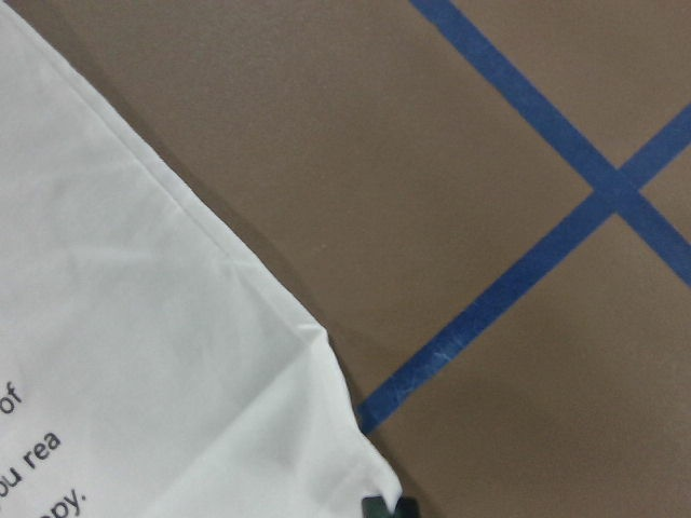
From the lens, the point at (225, 339) is about 185 millimetres away.
The distance from the camera to the point at (518, 437) is 175 millimetres.
Along the camera's viewing axis, the point at (58, 270) is 193 millimetres out.
The point at (526, 332) sits 175 millimetres from the camera.
The z-distance from the camera to the point at (16, 271) is 195 millimetres.
The range from the camera to the point at (289, 330) is 183 millimetres.
The depth of the point at (512, 357) is 175 millimetres.
